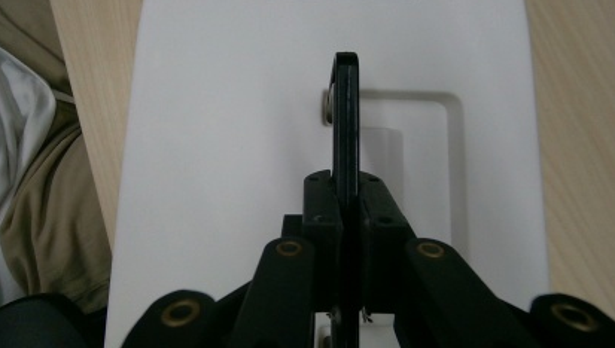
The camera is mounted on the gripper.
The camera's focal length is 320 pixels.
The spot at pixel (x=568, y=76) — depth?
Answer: Around 0.296m.
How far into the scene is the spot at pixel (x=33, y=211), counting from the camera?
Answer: Around 0.328m.
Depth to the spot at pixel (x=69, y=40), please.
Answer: Around 0.285m.
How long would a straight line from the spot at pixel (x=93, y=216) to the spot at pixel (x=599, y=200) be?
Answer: Around 0.485m.
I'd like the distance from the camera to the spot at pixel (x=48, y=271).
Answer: Around 0.335m.
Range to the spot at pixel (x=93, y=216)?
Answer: Around 0.339m.
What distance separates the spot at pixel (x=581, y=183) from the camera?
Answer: Around 0.281m.
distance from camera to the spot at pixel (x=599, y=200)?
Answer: Around 0.279m.
